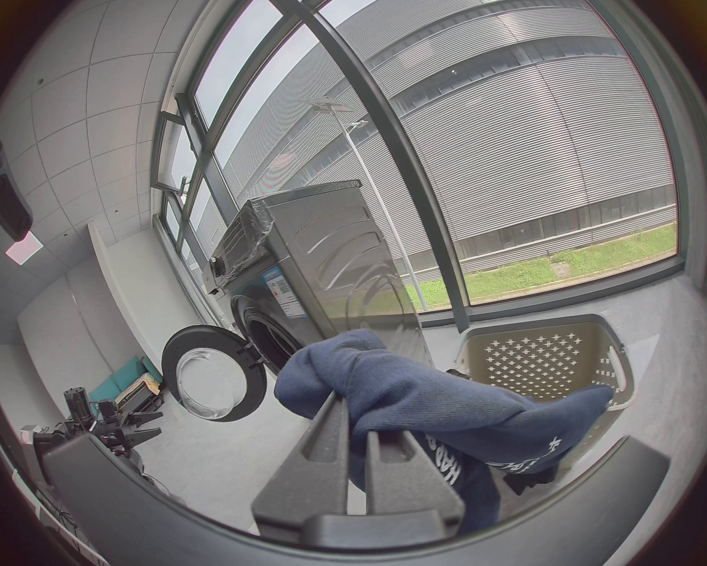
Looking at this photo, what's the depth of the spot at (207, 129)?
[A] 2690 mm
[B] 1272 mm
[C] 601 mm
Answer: [B] 1272 mm
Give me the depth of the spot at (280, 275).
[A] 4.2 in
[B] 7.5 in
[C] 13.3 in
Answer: [C] 13.3 in
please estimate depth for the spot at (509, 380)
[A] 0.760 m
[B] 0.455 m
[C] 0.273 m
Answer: [B] 0.455 m
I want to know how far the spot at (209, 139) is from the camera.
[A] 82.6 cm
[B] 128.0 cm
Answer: [B] 128.0 cm
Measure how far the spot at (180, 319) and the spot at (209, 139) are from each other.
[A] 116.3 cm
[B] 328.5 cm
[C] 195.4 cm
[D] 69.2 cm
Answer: [B] 328.5 cm
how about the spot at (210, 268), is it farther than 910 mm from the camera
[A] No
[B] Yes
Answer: [A] No
